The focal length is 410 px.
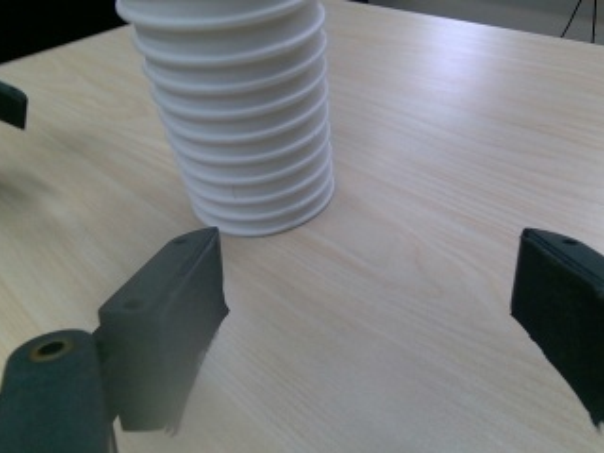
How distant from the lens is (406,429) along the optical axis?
14.4 centimetres

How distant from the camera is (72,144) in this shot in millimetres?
322

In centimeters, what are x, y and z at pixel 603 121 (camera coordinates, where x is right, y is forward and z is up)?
(22.1, 28.3, 7.7)

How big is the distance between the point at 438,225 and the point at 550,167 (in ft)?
0.315

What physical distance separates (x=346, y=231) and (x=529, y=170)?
0.127 metres

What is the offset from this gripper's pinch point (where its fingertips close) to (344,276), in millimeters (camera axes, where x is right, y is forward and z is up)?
(4, 87, -18)

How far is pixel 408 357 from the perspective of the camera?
0.540 feet

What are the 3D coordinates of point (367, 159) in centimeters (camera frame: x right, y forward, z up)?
(4.4, 27.2, 4.5)

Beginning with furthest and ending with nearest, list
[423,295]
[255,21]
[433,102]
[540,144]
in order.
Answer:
[433,102]
[540,144]
[423,295]
[255,21]

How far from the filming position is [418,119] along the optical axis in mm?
304

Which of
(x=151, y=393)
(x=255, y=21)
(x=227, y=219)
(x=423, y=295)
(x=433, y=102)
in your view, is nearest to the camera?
(x=151, y=393)

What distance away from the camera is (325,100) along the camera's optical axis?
205 millimetres

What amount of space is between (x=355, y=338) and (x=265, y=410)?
4.6 cm

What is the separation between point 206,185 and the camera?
21.1 centimetres

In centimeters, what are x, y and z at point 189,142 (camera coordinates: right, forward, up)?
(-5.2, 19.7, 4.0)

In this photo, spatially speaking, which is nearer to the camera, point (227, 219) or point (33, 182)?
point (227, 219)

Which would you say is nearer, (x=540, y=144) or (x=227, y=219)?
(x=227, y=219)

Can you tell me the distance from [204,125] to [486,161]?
179 mm

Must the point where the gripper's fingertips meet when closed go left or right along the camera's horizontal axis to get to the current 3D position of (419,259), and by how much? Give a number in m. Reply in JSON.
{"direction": "right", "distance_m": 0.042}

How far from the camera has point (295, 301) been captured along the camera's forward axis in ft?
0.627

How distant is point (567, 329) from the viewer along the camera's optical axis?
7.7 cm

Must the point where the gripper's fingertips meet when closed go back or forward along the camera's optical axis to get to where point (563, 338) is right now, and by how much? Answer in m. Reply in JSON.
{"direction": "back", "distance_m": 0.033}

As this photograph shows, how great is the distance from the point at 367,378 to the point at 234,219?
10.5 centimetres

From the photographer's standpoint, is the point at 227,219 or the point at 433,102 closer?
the point at 227,219

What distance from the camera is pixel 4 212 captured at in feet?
0.869

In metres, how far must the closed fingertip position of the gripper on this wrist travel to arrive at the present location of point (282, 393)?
0.079

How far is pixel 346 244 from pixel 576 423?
0.404 ft
